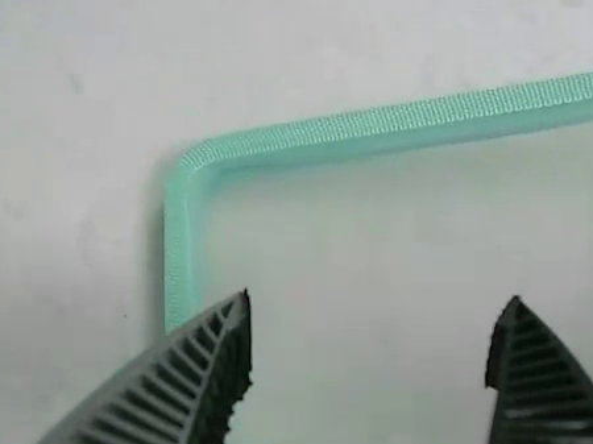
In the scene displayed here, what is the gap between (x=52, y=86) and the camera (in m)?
0.25

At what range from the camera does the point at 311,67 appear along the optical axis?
24.5 cm

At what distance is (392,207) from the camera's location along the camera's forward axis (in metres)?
0.23

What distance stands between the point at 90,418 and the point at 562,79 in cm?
20.8

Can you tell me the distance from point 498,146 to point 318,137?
0.230 ft

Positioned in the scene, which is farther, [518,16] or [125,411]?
[518,16]

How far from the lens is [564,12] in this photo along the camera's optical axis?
243 mm

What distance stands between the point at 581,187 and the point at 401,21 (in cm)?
9.7

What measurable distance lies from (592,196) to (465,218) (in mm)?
47

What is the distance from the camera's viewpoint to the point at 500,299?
0.22 m

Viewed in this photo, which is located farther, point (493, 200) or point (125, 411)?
point (493, 200)

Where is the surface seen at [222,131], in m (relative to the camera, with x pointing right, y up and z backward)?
(-0.030, 0.037, -0.241)

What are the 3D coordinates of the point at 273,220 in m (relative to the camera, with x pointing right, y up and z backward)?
(-0.009, 0.001, -0.231)

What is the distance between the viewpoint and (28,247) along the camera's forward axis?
0.23m

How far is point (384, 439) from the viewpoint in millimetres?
211

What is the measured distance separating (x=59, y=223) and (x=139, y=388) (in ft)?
0.51

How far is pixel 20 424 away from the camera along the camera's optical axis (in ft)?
0.72

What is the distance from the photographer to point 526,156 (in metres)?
0.23

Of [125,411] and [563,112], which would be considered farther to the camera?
[563,112]

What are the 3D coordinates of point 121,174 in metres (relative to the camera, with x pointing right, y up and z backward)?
(-0.071, 0.019, -0.239)
